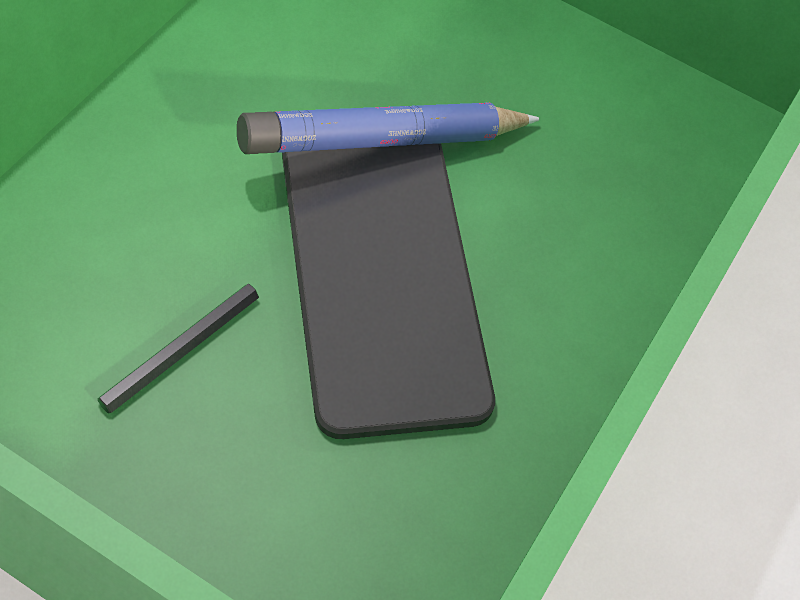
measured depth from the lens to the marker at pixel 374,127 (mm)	515
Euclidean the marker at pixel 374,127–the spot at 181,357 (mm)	132
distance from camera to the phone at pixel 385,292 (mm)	498
